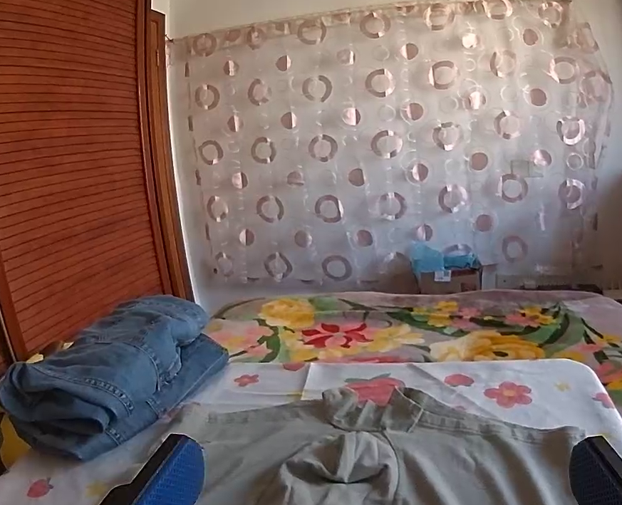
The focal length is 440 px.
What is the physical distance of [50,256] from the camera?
1.043m

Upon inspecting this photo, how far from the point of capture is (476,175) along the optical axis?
2.113 meters

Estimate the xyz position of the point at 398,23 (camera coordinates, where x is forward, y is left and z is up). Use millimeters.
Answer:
(2054, -400, 1215)

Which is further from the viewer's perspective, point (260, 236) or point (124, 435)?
point (260, 236)

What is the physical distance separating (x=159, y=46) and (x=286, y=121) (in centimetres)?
91.6

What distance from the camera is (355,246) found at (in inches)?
92.32

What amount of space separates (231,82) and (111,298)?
154.9 cm

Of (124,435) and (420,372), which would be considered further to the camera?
(420,372)

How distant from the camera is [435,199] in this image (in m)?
2.196

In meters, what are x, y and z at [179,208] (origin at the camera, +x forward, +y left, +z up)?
(2.588, 0.797, 0.280)

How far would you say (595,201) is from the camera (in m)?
1.942

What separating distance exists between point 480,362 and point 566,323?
2.928ft

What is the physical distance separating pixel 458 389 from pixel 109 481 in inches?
15.92

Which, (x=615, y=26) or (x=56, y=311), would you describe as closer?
(x=56, y=311)

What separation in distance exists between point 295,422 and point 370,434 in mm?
94

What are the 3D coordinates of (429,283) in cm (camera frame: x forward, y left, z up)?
(203.1, -55.8, -14.5)

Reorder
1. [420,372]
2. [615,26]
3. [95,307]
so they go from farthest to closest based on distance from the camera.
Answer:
[615,26]
[95,307]
[420,372]

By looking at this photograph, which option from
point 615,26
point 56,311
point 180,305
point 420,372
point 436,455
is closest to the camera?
point 436,455

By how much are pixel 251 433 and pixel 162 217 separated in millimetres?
1259

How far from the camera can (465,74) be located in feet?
6.608

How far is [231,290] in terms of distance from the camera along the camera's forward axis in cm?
260.0

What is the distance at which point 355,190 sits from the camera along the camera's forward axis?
2289 millimetres

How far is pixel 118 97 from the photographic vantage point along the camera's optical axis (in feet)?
4.349
